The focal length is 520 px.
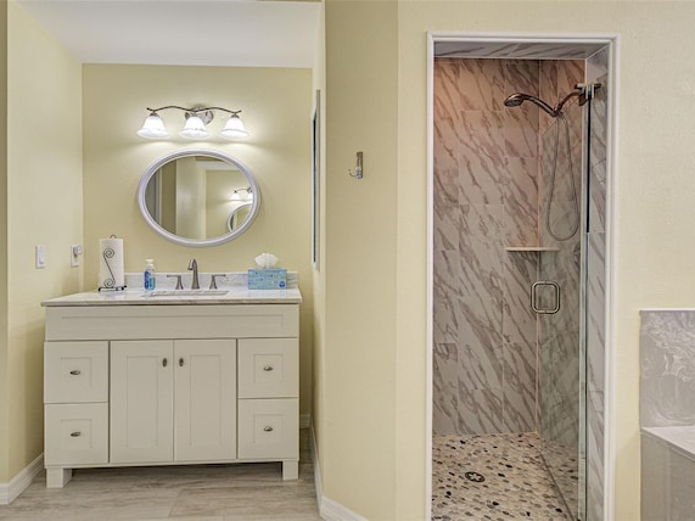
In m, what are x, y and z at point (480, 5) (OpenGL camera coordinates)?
(0.52, 1.00, -2.05)

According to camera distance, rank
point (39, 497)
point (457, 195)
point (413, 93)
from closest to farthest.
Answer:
point (413, 93)
point (39, 497)
point (457, 195)

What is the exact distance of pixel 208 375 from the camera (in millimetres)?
2688

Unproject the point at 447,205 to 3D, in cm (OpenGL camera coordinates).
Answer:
(62, 34, -323)

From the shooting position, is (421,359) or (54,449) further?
(54,449)

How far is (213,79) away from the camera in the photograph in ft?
10.9

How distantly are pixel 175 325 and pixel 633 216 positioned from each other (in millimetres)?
2165

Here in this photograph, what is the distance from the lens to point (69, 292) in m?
3.12

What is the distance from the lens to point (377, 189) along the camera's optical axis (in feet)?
6.85

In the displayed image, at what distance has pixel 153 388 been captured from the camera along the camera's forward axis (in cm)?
267

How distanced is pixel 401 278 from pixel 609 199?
2.92ft

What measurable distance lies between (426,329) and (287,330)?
35.4 inches

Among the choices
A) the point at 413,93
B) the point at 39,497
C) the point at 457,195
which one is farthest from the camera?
the point at 457,195

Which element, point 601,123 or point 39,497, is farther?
point 39,497

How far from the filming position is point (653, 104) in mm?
2057

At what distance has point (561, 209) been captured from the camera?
2.52 meters

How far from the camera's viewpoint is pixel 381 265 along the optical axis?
6.86 ft

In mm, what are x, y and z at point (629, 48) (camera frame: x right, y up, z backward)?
(1118, 841, -2044)

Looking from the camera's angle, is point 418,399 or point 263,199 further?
point 263,199

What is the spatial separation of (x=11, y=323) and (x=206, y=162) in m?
1.40

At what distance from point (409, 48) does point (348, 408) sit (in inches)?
57.6

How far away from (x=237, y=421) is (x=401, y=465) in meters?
0.98

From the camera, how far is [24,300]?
8.74 ft
